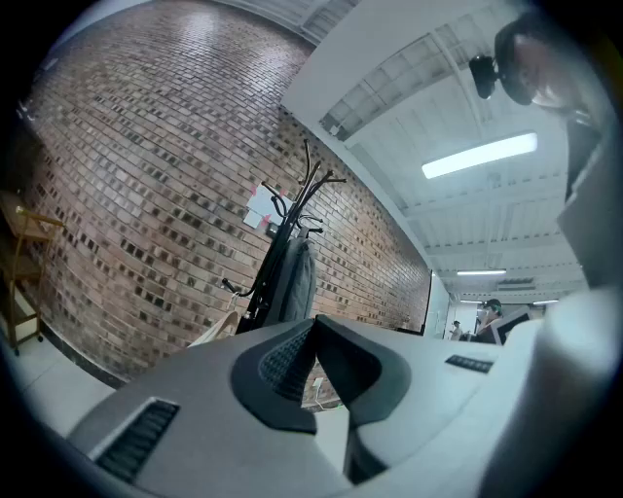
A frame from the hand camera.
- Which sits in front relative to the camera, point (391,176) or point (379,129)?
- Point (379,129).
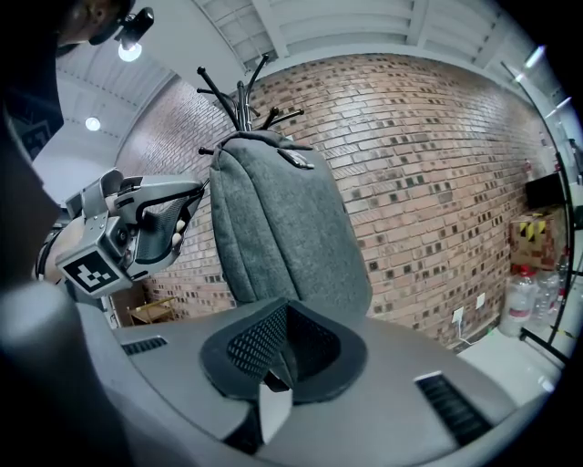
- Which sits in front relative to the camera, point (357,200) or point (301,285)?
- Point (301,285).
